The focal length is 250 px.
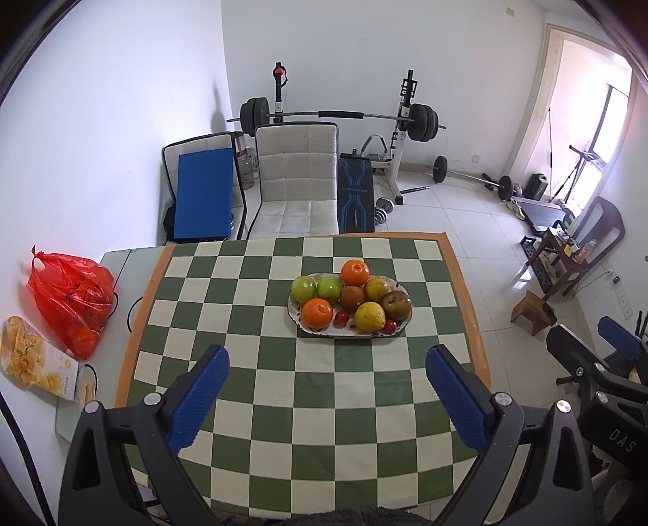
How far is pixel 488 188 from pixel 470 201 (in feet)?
1.806

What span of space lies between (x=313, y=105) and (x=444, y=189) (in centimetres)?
146.9

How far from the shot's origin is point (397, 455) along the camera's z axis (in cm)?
36.3

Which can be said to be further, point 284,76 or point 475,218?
point 475,218

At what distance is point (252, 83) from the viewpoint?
1.578 meters

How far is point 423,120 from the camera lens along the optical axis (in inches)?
58.27

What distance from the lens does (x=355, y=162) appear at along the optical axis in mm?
1935

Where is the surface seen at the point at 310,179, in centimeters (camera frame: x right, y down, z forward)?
(-8.0, -47.7, 117.6)

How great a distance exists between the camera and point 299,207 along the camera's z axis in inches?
48.33

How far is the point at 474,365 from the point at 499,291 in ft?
4.370

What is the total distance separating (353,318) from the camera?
532 mm

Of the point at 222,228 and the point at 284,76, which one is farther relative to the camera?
the point at 284,76

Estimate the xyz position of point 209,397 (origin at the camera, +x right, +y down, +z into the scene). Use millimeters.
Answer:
(-49, 51, 86)

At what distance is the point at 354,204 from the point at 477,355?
1395mm

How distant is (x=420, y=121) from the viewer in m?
1.505

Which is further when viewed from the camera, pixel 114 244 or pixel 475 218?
pixel 475 218

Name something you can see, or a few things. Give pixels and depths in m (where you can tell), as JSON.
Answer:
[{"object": "white chair", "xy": [296, 182], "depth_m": 1.188}, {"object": "wooden stool", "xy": [533, 314], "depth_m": 1.157}, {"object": "lemon", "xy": [369, 316], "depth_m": 0.473}, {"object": "brown pear", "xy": [396, 304], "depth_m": 0.491}, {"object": "white oval plate", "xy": [327, 331], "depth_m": 0.504}, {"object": "red plastic bag", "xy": [71, 295]}]

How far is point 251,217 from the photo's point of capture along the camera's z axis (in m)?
1.290
